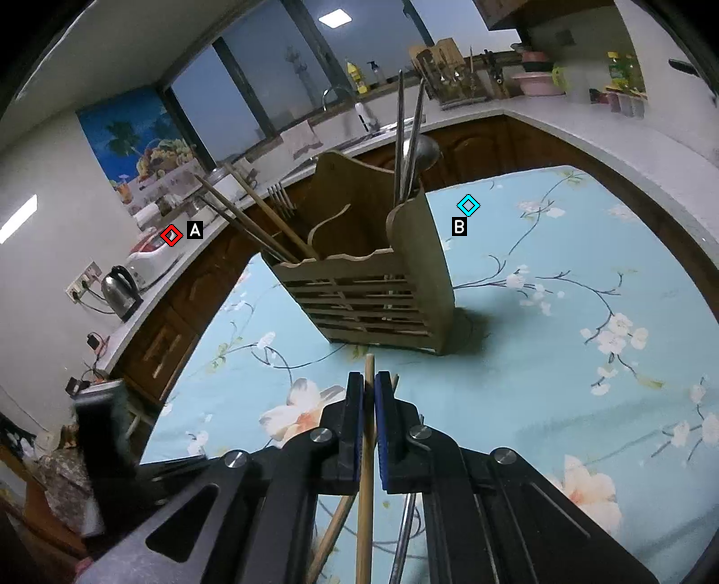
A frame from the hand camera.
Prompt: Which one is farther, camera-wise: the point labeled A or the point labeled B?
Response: the point labeled A

